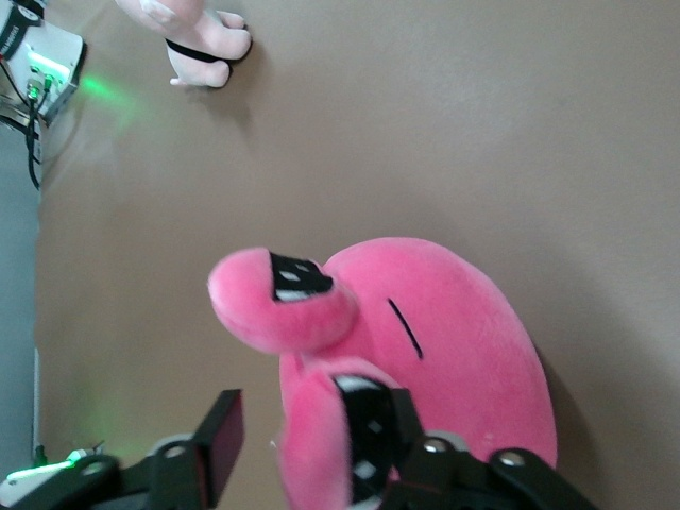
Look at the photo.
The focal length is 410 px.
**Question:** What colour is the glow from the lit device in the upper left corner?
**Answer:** Green

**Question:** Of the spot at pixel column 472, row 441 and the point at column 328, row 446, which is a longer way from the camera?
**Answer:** The spot at pixel column 472, row 441.

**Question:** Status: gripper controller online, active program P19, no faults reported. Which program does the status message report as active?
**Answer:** The active program is P19.

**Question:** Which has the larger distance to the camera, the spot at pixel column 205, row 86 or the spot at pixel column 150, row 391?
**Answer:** The spot at pixel column 205, row 86.

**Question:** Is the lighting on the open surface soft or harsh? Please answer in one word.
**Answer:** Soft

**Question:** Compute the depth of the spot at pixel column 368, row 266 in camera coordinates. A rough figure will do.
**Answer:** About 0.24 meters.

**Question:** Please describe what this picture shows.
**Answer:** A bright pink plush toy with black patterned patches lies on a plain brownish surface near the dark jaws of a gripper, with a paler pink plush toy and some green-lit equipment partly visible near the edges.

